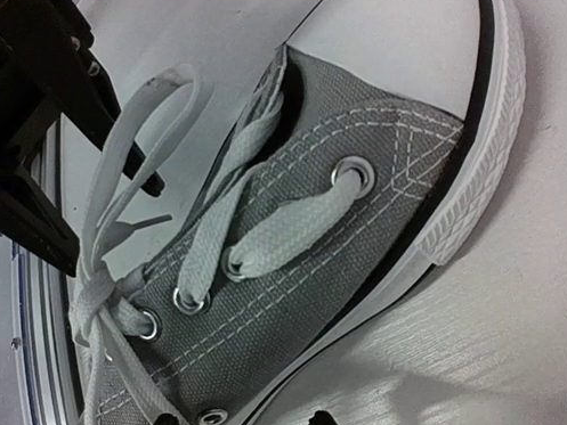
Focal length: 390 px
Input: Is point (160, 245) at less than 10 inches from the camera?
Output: Yes.
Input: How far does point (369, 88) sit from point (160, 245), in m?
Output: The direct distance between point (160, 245) and point (369, 88) works out to 0.143 meters.
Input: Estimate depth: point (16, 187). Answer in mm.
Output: Measured from the camera, point (16, 187) is 138 millimeters away.
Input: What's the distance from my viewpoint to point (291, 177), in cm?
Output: In this image, the depth of point (291, 177) is roughly 8.8 centimeters.
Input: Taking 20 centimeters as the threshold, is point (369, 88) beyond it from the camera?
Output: No.
